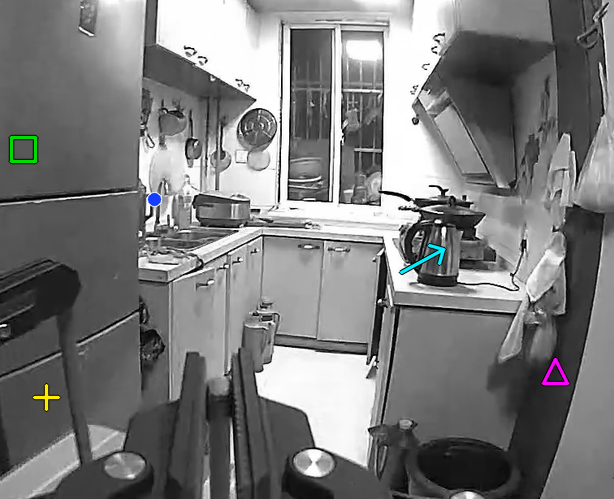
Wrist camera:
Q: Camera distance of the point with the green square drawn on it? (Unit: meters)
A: around 0.85m
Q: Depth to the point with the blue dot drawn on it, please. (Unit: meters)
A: around 2.70m
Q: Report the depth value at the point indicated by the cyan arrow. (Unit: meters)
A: around 1.76m
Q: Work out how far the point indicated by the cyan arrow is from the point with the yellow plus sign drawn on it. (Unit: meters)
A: around 1.37m
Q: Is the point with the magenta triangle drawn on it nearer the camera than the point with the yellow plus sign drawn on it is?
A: no
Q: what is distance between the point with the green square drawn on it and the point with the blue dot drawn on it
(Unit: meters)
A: around 1.87m
